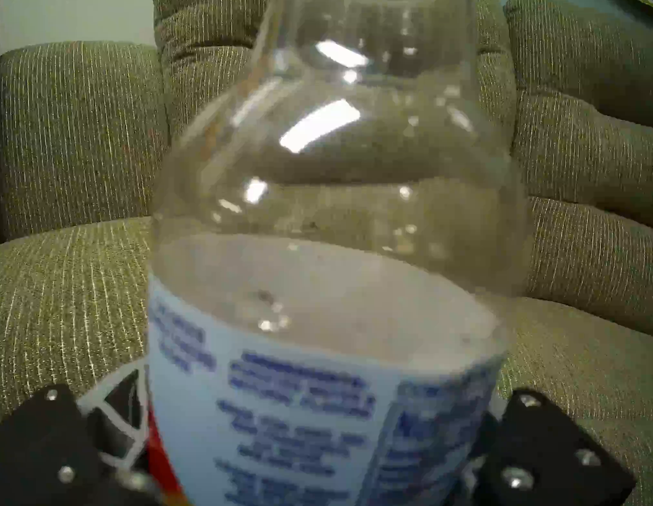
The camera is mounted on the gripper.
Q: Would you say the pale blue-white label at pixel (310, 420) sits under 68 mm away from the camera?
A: yes
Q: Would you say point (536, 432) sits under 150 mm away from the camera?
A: yes
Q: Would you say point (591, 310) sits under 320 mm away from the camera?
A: no
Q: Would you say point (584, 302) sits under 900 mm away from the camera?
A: yes
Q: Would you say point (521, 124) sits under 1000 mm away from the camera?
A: yes
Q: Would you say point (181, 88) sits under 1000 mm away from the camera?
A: yes
